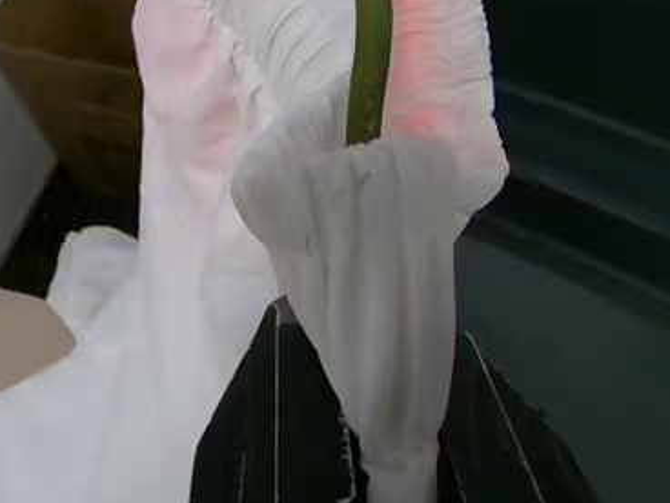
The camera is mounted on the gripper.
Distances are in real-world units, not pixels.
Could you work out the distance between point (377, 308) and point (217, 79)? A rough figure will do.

approximately 3 inches

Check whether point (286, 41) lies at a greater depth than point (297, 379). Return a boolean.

true

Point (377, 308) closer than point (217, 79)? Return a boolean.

true

